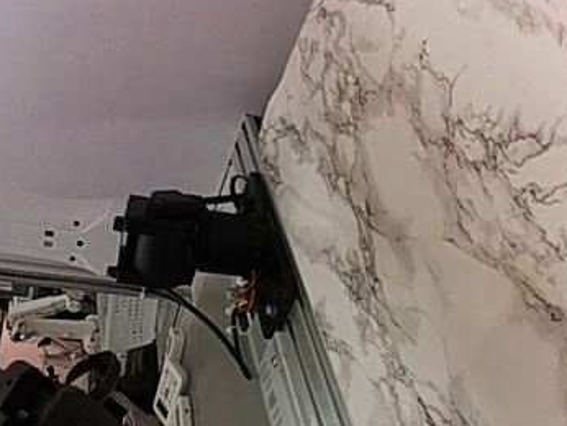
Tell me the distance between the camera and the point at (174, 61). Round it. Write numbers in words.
sixty-six centimetres
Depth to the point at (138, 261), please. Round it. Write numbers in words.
fifty centimetres
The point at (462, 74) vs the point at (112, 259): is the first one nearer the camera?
yes
